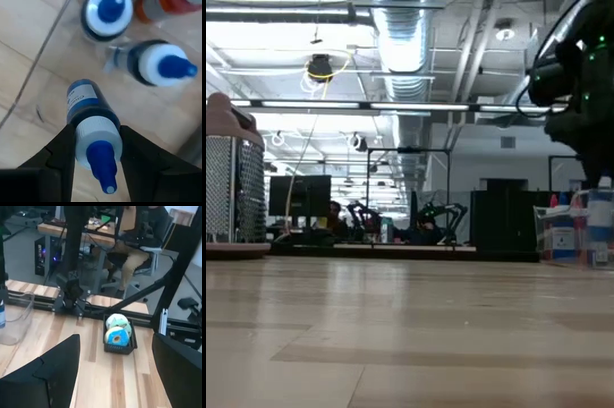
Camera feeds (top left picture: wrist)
What is the depth value of the surface at (72, 104) (cm)? A rough figure will do. Digits only.
13
Quick one: the small bottle seen at (83, 104) or the white collar seen at (94, 131), which is farther out from the camera?
small bottle
What's the camera depth reading for the surface at (89, 142) (cm)? A rough figure will do. Digits only.
9
How far away does the surface at (153, 125) sit from the point where this was shot (cm)? A rough figure will do. Digits only.
25
From the viewpoint of this shot, is the surface at (196, 85) under 15 cm away?
No.
How far does the camera sit from the surface at (88, 46) (cm)? A rough figure will do. Digits only.
21
